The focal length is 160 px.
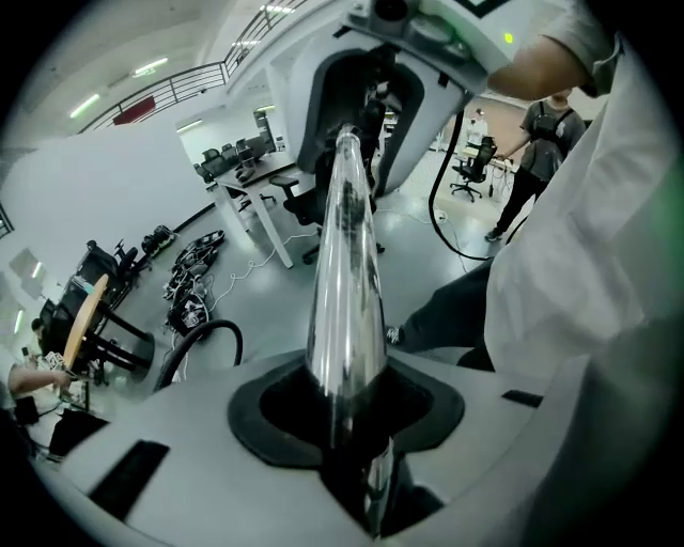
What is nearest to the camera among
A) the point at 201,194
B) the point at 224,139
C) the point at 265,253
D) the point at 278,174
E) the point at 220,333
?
the point at 278,174

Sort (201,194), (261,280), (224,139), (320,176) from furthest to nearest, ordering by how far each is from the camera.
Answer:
(224,139)
(201,194)
(261,280)
(320,176)

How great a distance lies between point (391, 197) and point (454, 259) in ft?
3.991

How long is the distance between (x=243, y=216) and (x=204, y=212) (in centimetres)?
169.6

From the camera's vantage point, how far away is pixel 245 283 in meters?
1.330

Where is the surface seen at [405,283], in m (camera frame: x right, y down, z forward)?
(0.465, 0.101, 1.127)

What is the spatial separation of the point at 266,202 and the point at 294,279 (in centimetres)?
187.0

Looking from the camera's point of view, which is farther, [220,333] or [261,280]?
[261,280]

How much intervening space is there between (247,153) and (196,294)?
1.261 metres

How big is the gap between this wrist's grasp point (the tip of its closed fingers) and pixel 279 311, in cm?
113.2

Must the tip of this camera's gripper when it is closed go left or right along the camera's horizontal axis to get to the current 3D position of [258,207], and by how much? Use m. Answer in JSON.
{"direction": "left", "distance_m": 0.537}

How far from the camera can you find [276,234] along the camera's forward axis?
1.113 m

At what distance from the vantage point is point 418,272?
1175mm

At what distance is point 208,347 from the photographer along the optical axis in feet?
3.150

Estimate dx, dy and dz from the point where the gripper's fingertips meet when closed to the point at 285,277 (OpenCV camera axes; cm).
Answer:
(-47.6, 0.9, 120.6)

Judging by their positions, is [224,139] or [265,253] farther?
[224,139]

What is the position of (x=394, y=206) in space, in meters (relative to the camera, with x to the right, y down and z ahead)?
(0.644, -0.765, 1.830)

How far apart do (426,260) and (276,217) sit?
186.6 centimetres

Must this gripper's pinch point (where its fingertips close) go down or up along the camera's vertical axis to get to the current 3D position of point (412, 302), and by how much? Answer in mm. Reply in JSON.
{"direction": "down", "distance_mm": 170}

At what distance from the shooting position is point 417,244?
4.507 feet

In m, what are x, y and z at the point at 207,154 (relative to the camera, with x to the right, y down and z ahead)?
(-1.973, -1.709, 1.662)

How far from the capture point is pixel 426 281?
3.655 ft

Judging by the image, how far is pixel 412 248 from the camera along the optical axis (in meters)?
1.348

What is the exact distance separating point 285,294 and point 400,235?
3.775 feet

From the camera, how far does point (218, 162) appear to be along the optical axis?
5.996ft

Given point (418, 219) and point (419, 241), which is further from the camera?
point (418, 219)

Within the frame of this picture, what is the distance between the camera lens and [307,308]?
1.108m
